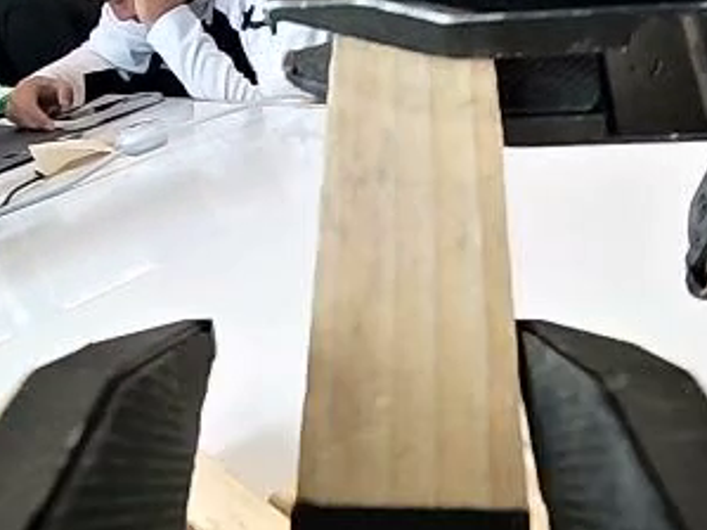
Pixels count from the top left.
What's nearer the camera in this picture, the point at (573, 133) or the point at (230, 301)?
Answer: The point at (573, 133).
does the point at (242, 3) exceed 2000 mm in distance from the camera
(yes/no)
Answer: No.
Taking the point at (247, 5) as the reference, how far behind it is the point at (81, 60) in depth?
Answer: About 212 mm.
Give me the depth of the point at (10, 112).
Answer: About 1086 mm.
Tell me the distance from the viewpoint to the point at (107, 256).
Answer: About 545 mm.
